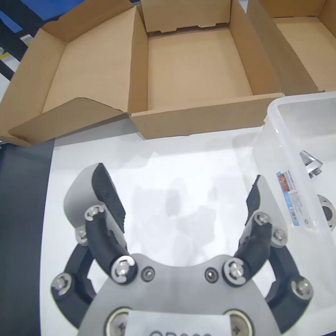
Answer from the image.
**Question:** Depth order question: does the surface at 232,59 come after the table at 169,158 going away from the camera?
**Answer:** Yes

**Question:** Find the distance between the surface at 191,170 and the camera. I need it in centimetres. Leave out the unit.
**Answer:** 24.2

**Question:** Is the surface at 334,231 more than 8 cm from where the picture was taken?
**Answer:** Yes

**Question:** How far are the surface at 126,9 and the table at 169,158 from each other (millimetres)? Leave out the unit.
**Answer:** 362

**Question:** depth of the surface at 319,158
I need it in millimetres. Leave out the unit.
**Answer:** 223

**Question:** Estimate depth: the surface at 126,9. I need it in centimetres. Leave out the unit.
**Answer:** 32.2

